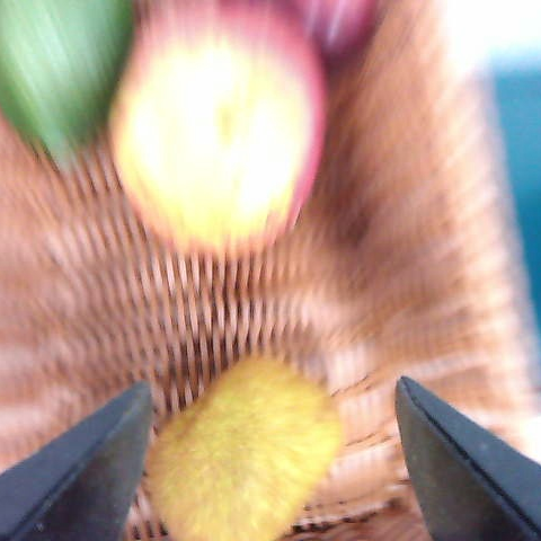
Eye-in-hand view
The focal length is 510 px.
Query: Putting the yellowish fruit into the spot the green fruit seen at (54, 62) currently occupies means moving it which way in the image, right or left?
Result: left
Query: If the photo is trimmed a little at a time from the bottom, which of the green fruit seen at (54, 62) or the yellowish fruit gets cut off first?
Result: the yellowish fruit
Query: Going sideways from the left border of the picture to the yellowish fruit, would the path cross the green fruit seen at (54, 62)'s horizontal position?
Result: yes
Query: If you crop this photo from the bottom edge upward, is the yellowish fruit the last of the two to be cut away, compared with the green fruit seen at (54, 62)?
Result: no
